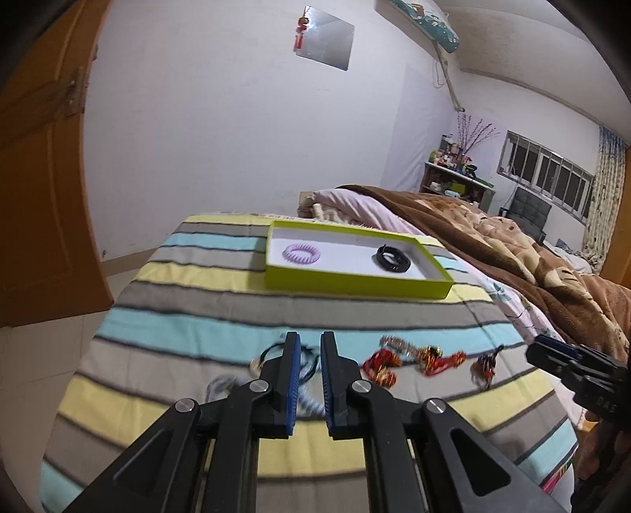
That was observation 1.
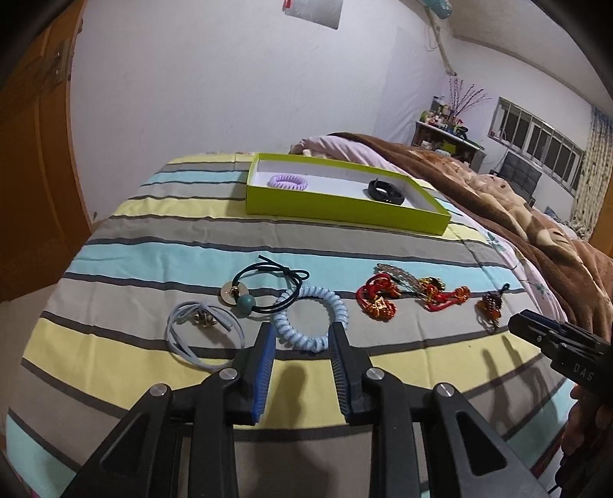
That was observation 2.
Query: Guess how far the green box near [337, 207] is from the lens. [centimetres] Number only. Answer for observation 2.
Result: 26
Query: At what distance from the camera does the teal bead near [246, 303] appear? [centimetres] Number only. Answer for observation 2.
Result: 16
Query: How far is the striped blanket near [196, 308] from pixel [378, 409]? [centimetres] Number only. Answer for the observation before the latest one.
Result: 24
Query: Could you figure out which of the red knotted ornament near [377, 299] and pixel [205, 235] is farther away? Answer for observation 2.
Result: pixel [205, 235]
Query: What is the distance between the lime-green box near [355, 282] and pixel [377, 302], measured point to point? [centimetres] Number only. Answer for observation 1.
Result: 4
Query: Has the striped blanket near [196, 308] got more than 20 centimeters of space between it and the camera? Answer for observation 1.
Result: yes
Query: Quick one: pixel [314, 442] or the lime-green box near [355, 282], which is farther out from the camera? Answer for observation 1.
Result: lime-green box near [355, 282]
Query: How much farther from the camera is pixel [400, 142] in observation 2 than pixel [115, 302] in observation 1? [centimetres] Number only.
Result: 178
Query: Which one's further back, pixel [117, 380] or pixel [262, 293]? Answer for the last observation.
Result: pixel [262, 293]
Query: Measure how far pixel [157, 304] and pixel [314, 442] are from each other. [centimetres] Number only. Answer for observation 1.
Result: 22
